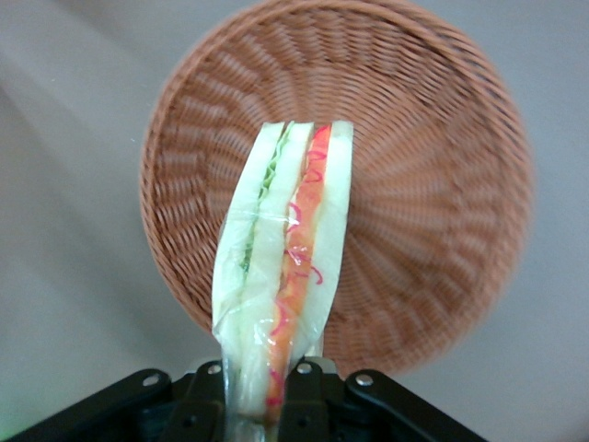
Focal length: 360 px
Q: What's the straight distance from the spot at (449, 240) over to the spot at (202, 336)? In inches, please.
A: 10.2
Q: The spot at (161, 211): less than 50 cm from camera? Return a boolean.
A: True
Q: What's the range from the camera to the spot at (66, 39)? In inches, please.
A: 13.5
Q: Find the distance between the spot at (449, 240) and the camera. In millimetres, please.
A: 282
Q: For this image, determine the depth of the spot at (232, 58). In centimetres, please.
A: 27.1
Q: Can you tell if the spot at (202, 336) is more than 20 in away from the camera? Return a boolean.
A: False
